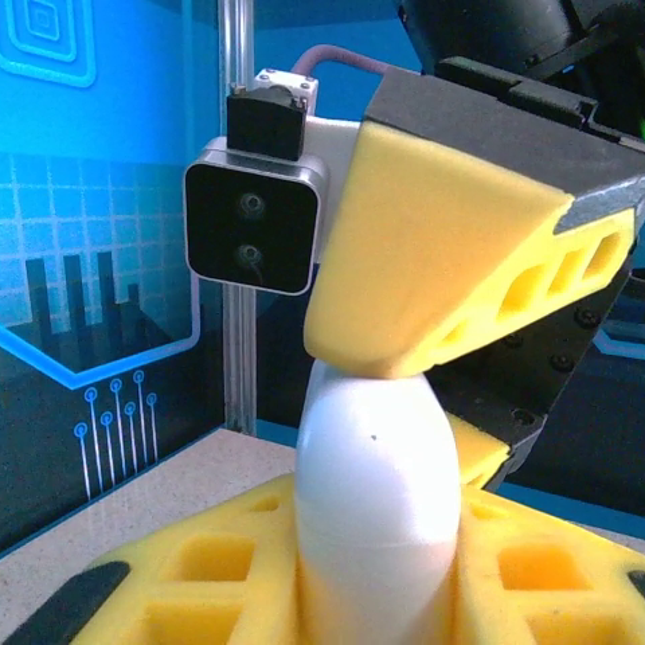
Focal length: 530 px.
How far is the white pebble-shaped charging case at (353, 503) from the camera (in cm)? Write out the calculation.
Actual size ≈ 2.0 cm
Edges: (294, 503), (460, 503)
Size in the image = 460 − 294 = 166 px
Depth = focal length × actual size ÷ size in the image = 530 × 2.0 ÷ 166 = 6.4 cm
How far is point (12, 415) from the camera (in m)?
0.548
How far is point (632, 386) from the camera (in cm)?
63.7
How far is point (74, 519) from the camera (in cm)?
59.5
